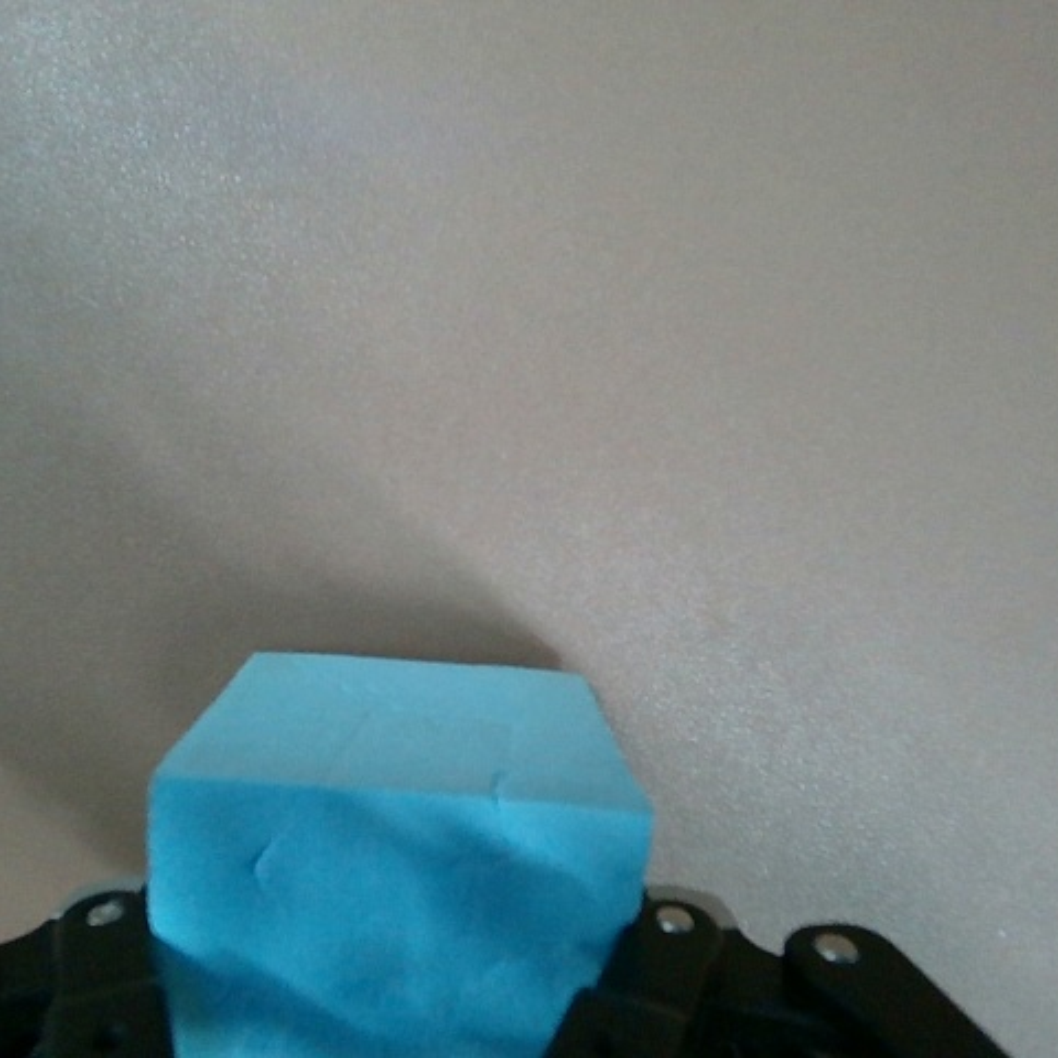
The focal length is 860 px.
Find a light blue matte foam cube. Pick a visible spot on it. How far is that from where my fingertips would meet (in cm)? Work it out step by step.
Where the fingertips would meet: pixel (409, 861), depth ≈ 16.4 cm
Light blue matte foam cube: pixel (400, 847), depth ≈ 10.3 cm
Ahead = object depth - fingertip depth = 10.3 - 16.4 = -6.1 cm
Right of the fingertips ≈ 0.3 cm
Down from the fingertips ≈ -2.5 cm
Straight-line distance = √(ahead² + right² + down²) = √((-6.1)² + 0.3² + (-2.5)²) = 6.6 cm
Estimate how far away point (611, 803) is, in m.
0.106
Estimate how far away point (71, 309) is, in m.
0.153
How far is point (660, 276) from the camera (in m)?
0.160
